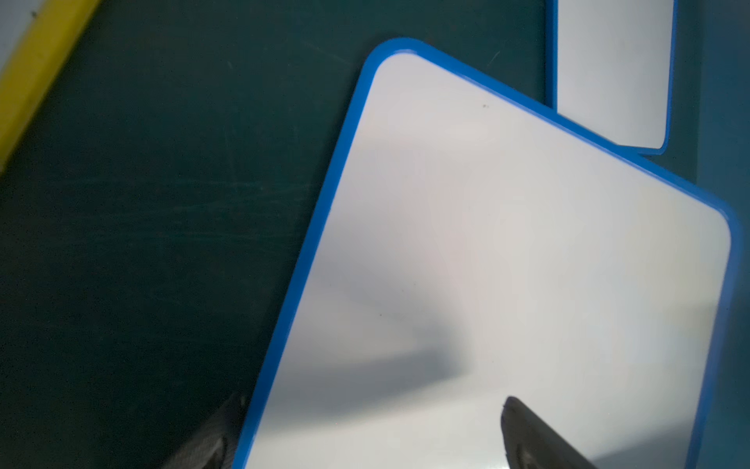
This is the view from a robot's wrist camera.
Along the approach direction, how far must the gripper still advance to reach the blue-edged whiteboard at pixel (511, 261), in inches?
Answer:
2.3 in
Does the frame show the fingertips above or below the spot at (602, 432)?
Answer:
above
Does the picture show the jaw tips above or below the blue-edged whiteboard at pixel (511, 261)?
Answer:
below
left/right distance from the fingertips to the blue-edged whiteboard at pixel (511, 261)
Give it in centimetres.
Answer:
right 7.5 cm
